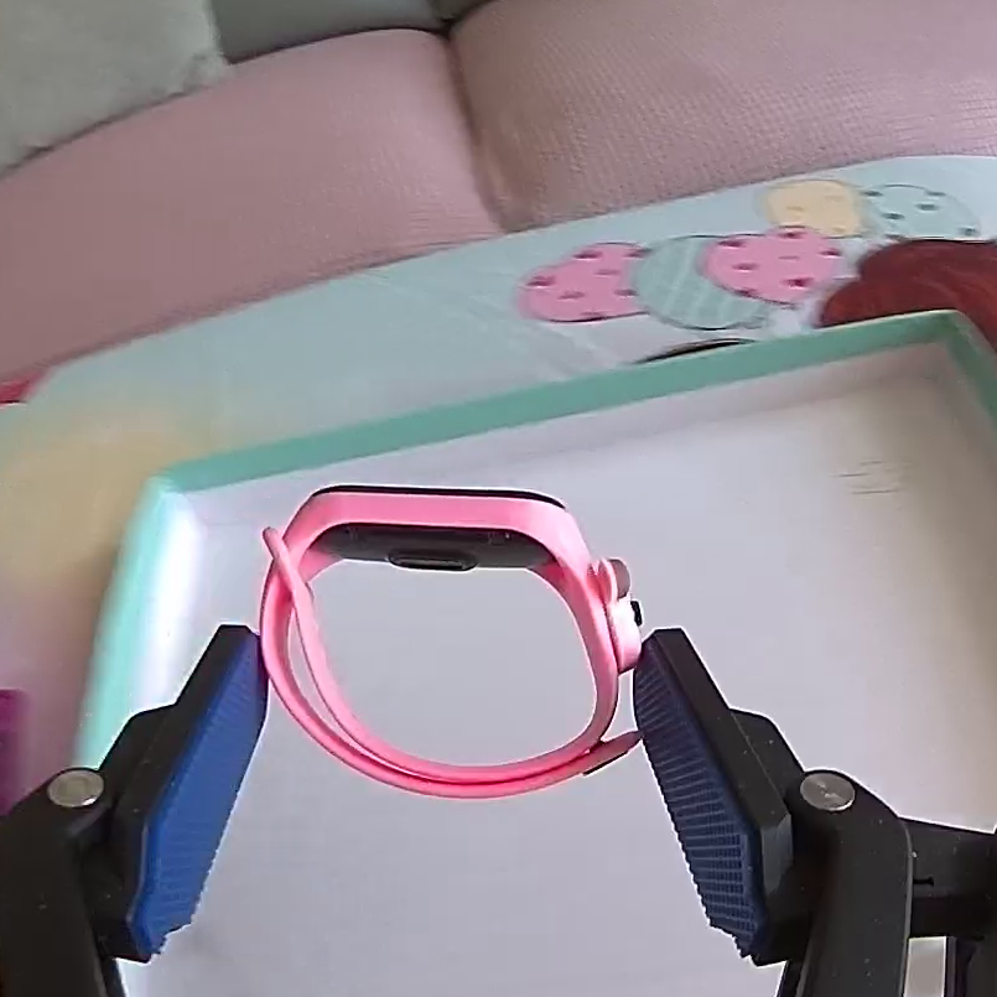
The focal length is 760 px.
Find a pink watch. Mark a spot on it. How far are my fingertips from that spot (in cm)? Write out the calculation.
Where the fingertips would meet: pixel (448, 652), depth ≈ 12.9 cm
Pink watch: pixel (439, 530), depth ≈ 12.0 cm
Ahead = object depth − fingertip depth = 12.0 − 12.9 = -0.9 cm
Right of the fingertips ≈ -0.2 cm
Down from the fingertips ≈ -2.3 cm
Distance = √(ahead² + right² + down²) = √((-0.9)² + (-0.2)² + (-2.3)²) = 2.5 cm
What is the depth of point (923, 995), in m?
0.118
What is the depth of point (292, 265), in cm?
43.2
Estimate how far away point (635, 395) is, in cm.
24.3
